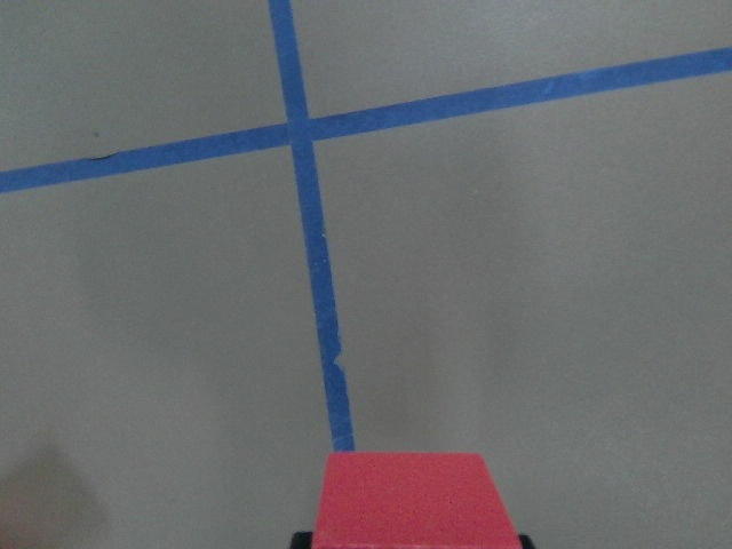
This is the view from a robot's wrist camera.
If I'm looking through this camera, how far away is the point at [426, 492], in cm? 15 cm.
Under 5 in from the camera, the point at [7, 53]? No.
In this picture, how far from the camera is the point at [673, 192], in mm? 220 mm.
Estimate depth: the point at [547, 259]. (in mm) 225 mm.
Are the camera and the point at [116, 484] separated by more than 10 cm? Yes.
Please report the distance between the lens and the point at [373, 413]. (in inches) 9 in.
